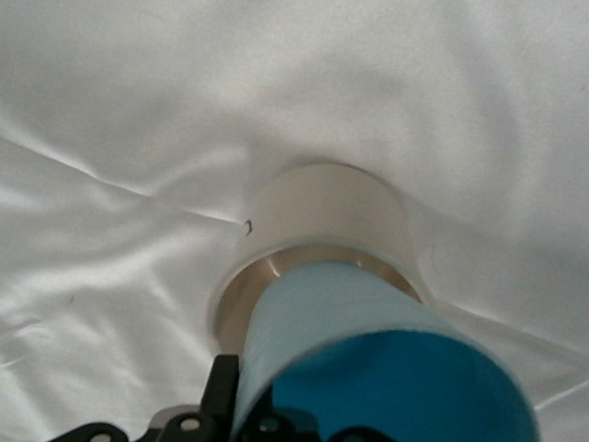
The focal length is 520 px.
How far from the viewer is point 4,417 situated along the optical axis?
377mm

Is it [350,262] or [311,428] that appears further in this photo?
[350,262]

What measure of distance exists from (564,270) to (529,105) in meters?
0.10

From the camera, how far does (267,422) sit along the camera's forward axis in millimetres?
122

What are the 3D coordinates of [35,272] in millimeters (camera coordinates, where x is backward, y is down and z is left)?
(-311, 32, 160)

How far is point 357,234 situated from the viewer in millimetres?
211

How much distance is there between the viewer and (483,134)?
253 mm

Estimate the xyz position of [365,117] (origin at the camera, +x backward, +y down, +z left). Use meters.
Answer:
(-0.253, -0.051, -0.035)

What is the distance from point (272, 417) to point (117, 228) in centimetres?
19.8

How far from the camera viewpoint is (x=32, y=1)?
23.6cm

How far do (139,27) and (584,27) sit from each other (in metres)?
0.20

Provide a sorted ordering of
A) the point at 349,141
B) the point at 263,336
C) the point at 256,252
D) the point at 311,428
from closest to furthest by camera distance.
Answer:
the point at 311,428
the point at 263,336
the point at 256,252
the point at 349,141

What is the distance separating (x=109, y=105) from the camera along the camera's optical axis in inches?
10.15

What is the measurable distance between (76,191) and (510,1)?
0.24 meters

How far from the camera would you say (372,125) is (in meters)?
0.25

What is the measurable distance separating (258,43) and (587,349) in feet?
0.84

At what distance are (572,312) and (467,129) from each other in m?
0.13

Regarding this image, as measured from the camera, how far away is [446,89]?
24.4 cm

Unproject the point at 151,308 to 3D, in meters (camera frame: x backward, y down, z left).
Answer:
(-0.318, 0.054, 0.089)

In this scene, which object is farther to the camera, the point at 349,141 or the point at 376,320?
the point at 349,141

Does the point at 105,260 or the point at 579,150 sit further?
the point at 105,260

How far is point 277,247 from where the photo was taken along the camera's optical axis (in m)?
0.21

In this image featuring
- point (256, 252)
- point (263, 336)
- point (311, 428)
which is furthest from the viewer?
point (256, 252)
